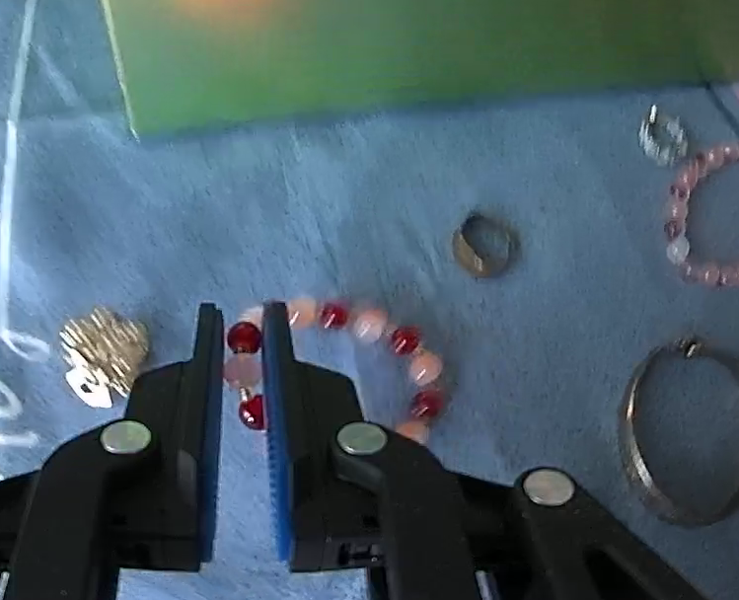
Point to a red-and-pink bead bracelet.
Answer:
(400, 340)

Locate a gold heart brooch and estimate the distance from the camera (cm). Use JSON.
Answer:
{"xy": [105, 350], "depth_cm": 14.3}

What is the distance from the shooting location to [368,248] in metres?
0.181

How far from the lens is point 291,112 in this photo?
186mm

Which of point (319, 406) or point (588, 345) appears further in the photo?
point (588, 345)

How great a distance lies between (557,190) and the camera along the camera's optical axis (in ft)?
0.657

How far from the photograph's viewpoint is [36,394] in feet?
0.475

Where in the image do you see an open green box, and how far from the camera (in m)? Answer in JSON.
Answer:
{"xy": [435, 36], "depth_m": 0.169}

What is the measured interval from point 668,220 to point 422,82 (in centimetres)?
10.4

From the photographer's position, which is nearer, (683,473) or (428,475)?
(428,475)

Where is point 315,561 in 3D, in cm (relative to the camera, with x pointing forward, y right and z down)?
(7.5, -0.5, 3.5)

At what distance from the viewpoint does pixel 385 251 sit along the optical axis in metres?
0.181

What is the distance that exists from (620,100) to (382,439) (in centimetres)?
19.7

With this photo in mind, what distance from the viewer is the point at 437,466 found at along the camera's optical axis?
8.0 cm

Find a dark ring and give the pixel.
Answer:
(484, 246)

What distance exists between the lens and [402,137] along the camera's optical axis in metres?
0.198

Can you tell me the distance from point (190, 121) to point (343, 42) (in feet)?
0.180

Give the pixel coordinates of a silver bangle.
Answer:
(695, 445)

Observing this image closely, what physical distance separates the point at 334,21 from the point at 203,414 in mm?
116

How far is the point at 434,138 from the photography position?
0.657ft

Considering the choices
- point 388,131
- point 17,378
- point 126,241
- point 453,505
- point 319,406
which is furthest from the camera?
point 388,131

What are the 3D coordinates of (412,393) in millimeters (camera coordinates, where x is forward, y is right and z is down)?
(166, 12, 26)
